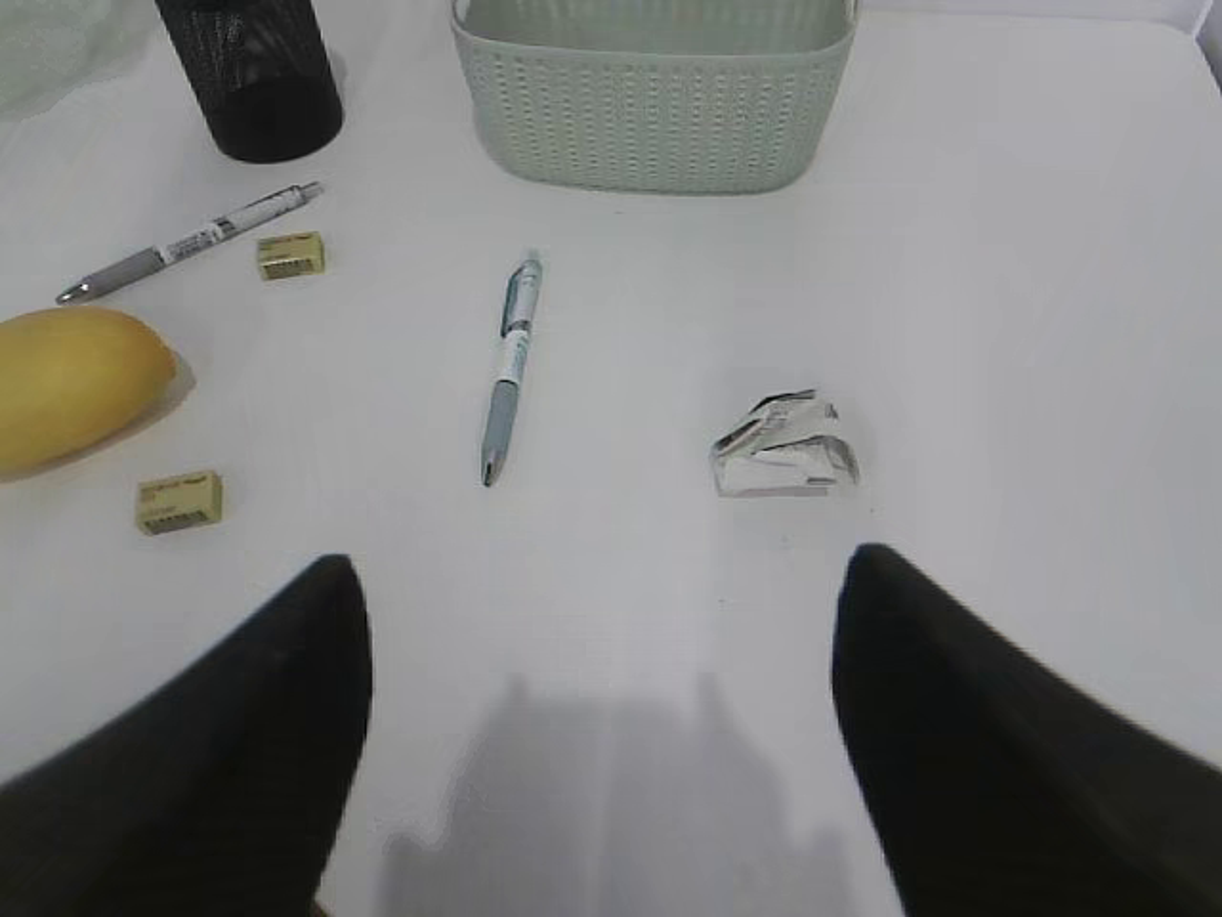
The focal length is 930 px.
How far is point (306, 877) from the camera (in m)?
0.100
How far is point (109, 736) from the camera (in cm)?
8.0
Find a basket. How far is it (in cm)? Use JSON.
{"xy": [652, 106], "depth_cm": 46.9}
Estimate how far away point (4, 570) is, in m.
0.384
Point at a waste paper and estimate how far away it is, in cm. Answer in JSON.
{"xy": [787, 449], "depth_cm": 40.2}
